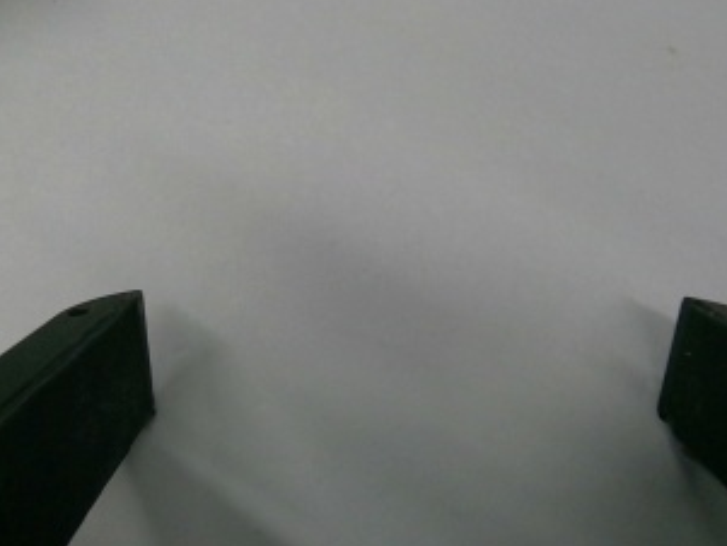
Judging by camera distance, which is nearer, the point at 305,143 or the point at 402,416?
the point at 402,416

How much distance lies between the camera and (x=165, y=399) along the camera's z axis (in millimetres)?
97

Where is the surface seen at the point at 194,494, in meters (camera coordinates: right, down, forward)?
(-0.029, 0.038, 0.090)

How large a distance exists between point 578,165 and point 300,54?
2.94 inches

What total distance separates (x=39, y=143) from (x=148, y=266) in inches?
1.80

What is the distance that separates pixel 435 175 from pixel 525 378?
48 mm

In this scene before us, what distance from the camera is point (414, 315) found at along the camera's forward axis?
0.104 metres

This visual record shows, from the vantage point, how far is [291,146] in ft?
0.402

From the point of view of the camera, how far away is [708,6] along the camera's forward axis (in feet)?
0.478

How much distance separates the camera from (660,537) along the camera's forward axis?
0.290ft

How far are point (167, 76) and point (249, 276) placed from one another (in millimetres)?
62

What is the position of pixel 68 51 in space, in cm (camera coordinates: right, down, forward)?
(-7.8, -5.8, 13.5)

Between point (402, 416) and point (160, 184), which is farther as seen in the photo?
point (160, 184)

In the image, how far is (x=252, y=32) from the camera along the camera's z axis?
13.9cm

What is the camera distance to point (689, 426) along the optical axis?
7.9cm

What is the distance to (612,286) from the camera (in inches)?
4.25

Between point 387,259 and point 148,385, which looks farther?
point 387,259

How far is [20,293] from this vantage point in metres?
0.105

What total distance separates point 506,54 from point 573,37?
20mm

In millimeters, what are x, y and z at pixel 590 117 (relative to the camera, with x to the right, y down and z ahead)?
(55, -38, 128)

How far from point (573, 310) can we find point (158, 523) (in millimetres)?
86
